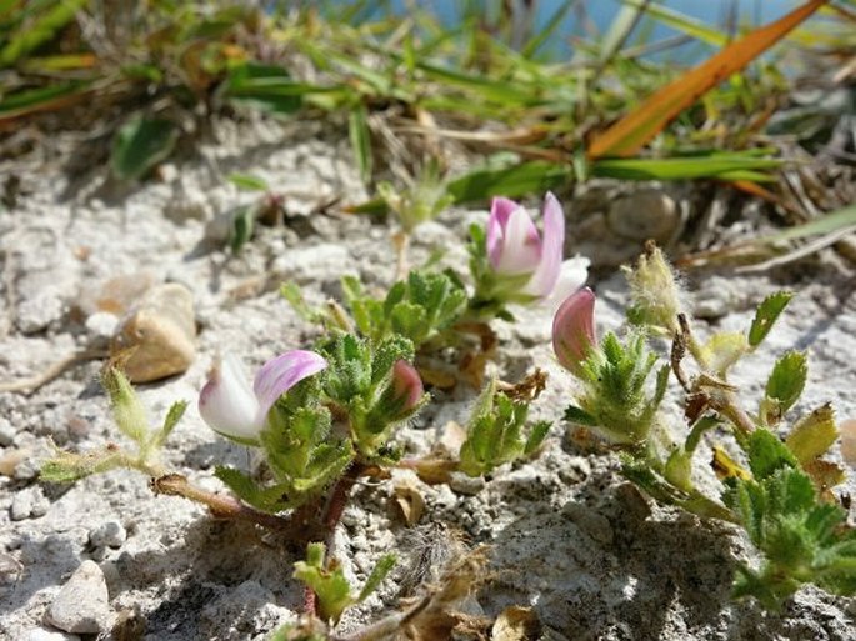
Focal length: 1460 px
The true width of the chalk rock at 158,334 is 12 mm.
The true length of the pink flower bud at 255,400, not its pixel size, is 16 mm.
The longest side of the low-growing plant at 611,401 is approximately 98 mm.
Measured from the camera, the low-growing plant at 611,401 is 181 mm away.
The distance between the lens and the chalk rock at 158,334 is 220 mm.
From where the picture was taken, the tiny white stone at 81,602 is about 181 mm away.
